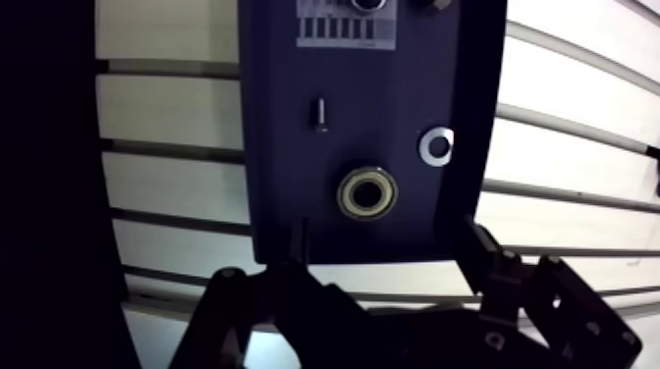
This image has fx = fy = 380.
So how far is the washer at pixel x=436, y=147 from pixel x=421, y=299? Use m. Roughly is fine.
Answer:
Around 0.13 metres.
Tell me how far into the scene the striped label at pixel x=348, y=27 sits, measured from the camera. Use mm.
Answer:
Its depth is about 176 millimetres.
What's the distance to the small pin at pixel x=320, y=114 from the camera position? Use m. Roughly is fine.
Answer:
0.19 metres.
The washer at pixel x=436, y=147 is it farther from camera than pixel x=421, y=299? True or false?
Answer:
False
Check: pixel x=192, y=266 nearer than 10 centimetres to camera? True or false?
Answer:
False
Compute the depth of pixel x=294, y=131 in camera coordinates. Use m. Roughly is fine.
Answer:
Depth: 0.20 metres.
